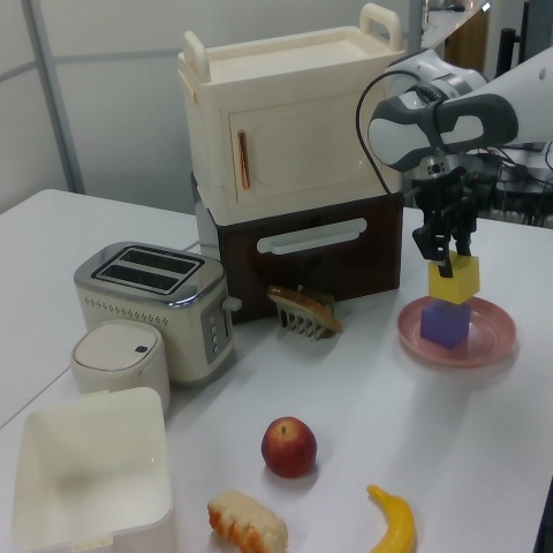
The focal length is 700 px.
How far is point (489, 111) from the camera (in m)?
0.78
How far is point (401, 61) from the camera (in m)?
1.01
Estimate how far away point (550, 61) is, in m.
0.74
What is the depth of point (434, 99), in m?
0.93
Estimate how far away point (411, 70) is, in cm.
100.5
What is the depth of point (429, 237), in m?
1.10
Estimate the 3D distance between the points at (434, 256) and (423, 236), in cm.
4.1
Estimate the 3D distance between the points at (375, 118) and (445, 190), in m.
0.20
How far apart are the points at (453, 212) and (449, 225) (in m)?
0.03
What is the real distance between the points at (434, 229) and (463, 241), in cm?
7.4
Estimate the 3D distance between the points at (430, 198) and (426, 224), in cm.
4.2
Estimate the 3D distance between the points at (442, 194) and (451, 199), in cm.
1.7
